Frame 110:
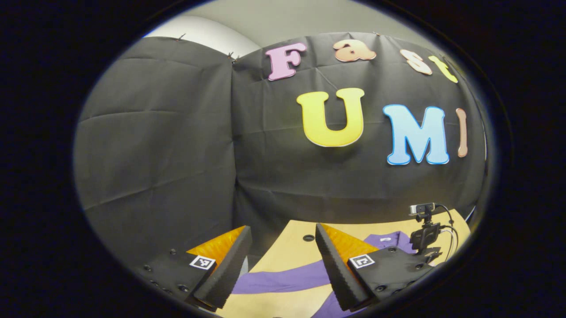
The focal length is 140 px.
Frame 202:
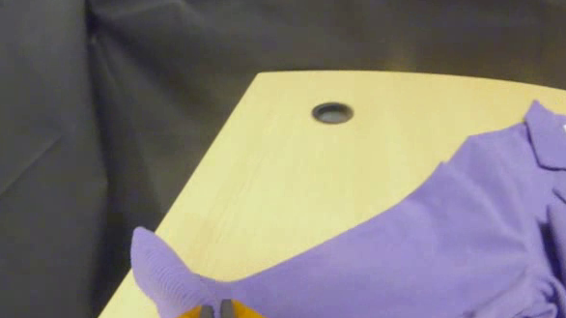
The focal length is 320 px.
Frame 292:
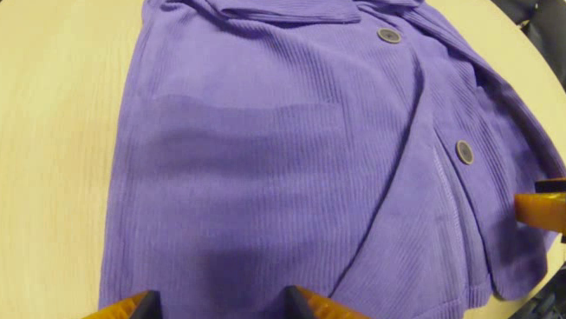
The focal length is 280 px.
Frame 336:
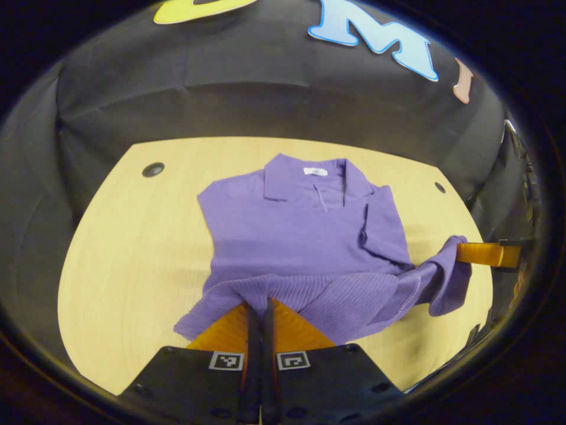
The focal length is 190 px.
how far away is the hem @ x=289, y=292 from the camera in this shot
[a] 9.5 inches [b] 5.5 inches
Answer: b
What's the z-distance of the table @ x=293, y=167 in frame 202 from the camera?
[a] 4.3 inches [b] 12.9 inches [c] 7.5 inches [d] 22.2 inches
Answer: b
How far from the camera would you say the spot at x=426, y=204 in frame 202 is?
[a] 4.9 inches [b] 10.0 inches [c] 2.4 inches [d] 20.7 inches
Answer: b
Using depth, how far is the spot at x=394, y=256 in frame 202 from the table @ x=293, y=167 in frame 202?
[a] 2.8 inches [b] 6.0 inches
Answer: b
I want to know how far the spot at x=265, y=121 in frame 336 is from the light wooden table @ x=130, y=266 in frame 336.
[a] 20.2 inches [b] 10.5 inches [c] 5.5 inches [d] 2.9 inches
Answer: a
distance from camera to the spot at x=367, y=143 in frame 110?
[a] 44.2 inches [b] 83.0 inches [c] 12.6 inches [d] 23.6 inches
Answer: d
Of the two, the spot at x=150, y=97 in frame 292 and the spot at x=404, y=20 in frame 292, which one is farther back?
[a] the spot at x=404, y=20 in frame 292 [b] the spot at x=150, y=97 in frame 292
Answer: a
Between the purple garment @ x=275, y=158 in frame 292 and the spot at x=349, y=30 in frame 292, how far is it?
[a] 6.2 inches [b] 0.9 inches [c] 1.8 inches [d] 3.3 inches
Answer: a
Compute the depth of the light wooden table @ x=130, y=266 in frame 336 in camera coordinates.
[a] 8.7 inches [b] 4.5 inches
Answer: a
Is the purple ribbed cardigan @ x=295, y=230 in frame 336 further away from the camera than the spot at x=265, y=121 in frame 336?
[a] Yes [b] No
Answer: b
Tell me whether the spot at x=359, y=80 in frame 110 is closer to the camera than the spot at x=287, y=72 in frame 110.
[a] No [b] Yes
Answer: b
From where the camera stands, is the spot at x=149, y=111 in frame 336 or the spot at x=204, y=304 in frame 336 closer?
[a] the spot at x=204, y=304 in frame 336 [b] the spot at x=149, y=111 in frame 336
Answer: a
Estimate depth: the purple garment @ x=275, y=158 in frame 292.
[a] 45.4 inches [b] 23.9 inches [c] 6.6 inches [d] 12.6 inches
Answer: c
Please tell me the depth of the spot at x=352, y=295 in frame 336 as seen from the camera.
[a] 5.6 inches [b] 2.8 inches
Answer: a
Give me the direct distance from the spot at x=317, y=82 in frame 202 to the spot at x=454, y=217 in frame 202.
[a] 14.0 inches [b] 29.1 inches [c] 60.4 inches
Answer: a
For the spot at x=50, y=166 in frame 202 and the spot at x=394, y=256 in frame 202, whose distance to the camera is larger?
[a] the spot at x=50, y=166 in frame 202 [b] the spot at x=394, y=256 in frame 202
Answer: a
